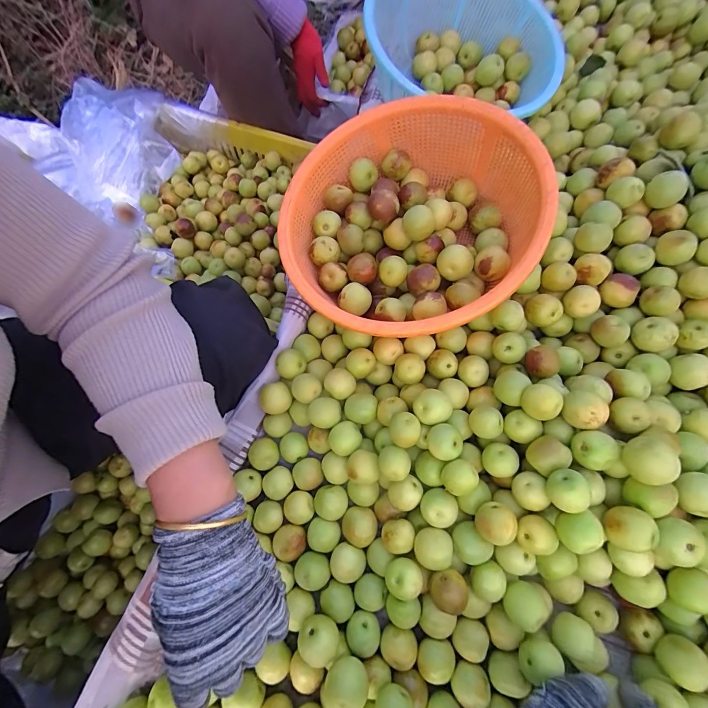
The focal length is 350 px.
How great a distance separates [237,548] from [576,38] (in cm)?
77.9

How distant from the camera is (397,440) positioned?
32.5cm

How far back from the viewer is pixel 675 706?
26.7cm

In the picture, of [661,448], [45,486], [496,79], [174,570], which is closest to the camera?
[174,570]

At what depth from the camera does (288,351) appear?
375 mm

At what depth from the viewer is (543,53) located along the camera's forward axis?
54.7 cm

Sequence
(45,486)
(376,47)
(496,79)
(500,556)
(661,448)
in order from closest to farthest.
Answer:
(661,448) < (500,556) < (45,486) < (376,47) < (496,79)

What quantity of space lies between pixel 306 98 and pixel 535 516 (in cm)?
93.9

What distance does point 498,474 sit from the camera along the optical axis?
1.030 ft

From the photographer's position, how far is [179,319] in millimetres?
295

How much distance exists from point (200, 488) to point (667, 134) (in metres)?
0.570

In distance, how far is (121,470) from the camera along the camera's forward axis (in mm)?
530

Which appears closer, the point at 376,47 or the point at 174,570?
the point at 174,570

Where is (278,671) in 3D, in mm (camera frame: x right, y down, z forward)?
(-67, 282, 312)

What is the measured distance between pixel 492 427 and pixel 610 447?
8.8 cm

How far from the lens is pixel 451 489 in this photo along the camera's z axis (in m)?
0.307

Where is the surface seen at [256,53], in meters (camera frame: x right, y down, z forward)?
(-0.185, -0.567, 0.663)

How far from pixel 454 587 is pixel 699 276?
37.3cm

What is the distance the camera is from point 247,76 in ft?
2.241

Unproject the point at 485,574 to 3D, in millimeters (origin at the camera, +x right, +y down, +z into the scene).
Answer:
(113, 189, 302)

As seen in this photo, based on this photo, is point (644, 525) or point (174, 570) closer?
point (174, 570)

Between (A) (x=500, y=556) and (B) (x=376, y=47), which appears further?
(B) (x=376, y=47)

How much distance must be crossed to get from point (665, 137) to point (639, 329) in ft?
0.743
